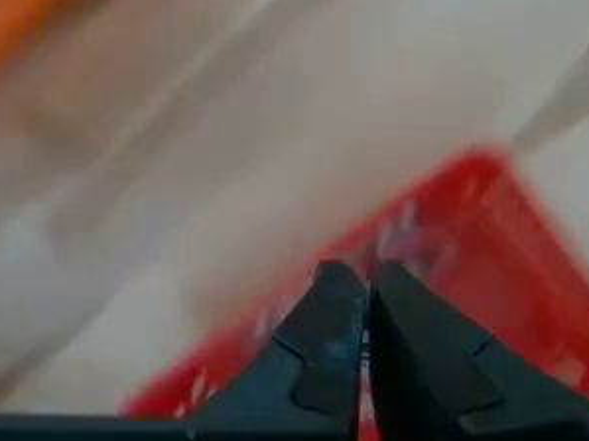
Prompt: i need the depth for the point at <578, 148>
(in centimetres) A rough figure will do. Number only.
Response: 25

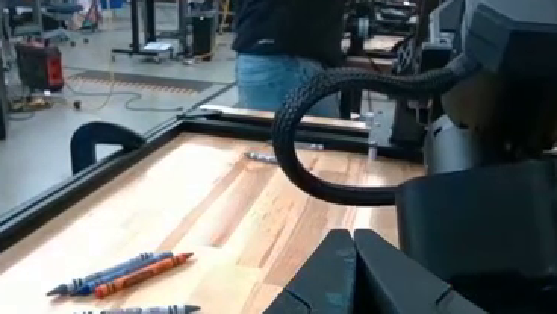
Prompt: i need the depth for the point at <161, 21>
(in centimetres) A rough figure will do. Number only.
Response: 585

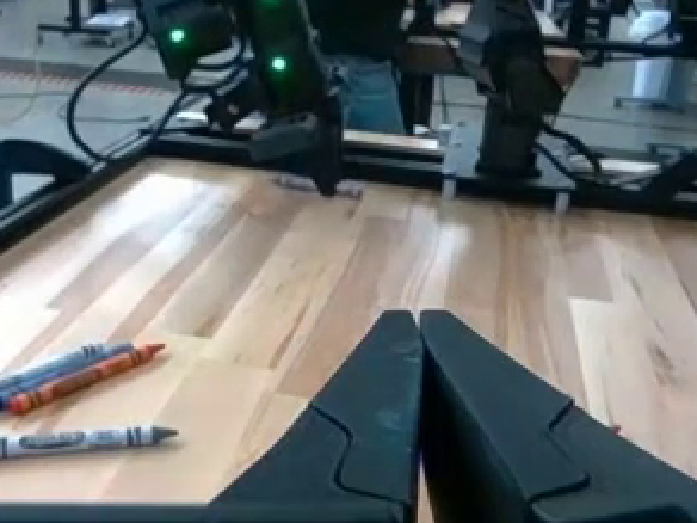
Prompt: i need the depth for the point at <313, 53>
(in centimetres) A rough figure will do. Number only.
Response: 64

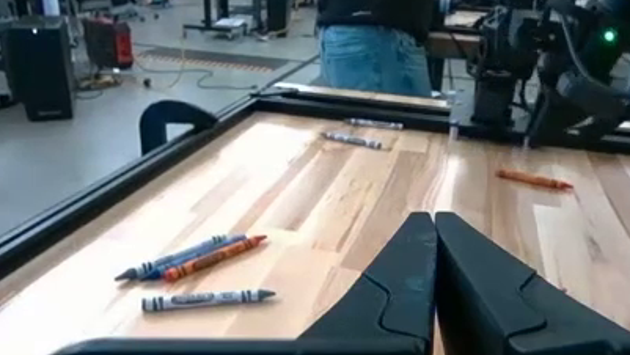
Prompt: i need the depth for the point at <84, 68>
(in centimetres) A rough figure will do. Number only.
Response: 467

